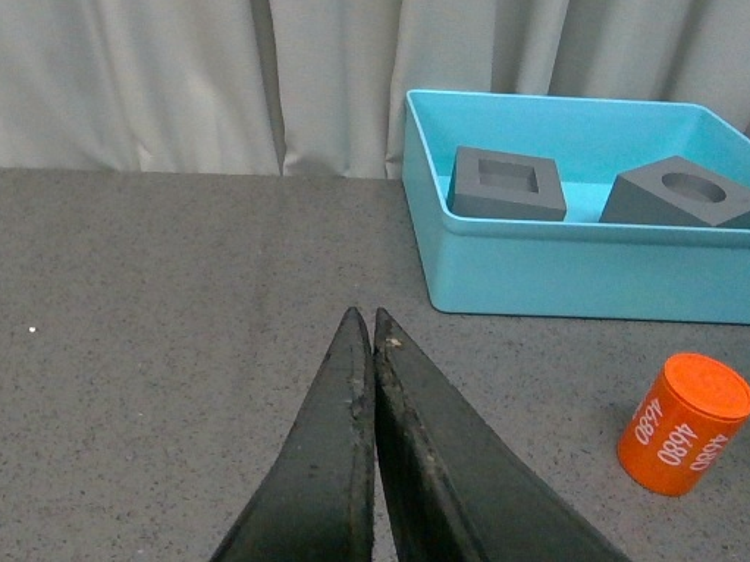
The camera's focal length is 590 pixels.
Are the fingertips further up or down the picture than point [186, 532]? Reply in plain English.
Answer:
In the picture, the fingertips appear further up.
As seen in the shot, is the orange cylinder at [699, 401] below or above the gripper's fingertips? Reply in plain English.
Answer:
In the shot, the orange cylinder at [699, 401] is below the gripper's fingertips.
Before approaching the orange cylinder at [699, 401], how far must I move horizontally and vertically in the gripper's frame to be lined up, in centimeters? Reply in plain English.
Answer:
In the gripper's own frame, pointing the fingers straight at the orange cylinder at [699, 401] calls for a shift of 21.6 cm right and 18.8 cm down.
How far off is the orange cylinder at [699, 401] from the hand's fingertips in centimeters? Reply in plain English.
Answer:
The straight-line distance between the gripper tips and the orange cylinder at [699, 401] is 32.5 cm.
